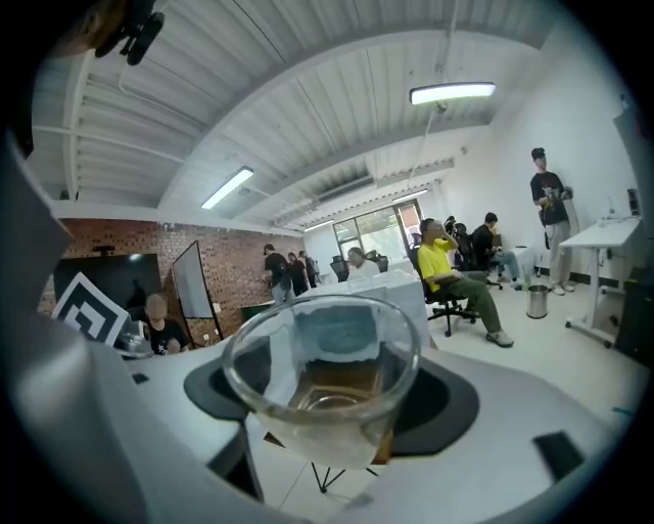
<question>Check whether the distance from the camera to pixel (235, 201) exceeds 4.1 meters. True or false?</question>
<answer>False.</answer>
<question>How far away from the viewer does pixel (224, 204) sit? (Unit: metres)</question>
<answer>3.01</answer>
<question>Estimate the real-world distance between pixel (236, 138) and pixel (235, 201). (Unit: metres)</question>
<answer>1.74</answer>
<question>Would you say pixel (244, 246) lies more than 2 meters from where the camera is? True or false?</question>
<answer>True.</answer>
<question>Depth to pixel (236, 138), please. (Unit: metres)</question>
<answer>1.59</answer>
